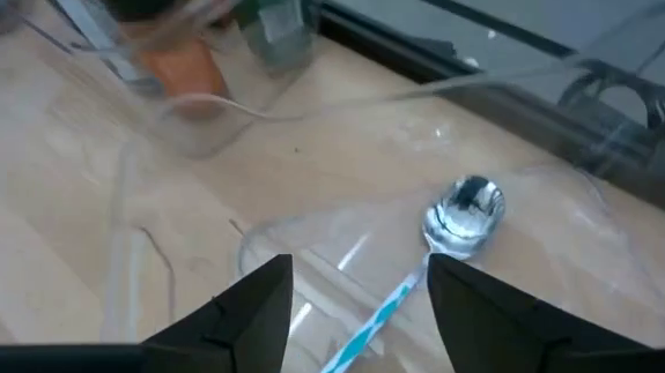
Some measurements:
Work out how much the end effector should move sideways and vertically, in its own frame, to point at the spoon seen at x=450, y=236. 6.0 centimeters right and 3.5 centimeters down
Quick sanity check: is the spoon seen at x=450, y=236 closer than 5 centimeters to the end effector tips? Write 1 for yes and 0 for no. 0
